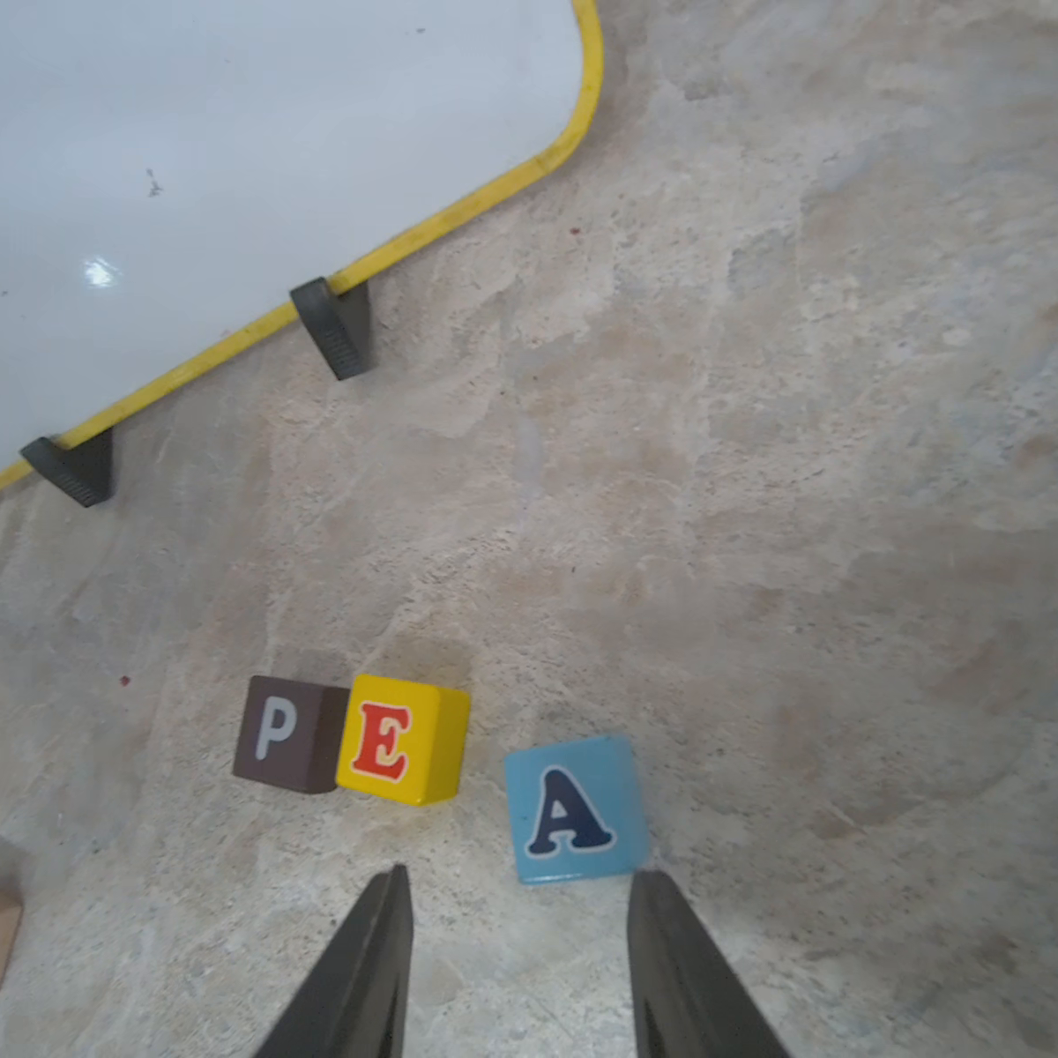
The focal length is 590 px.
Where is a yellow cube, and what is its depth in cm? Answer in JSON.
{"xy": [406, 721], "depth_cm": 16.4}
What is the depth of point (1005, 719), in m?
0.13
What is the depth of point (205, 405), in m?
0.26
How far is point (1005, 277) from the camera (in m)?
0.15
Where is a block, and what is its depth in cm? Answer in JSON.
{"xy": [577, 817], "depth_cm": 14.1}
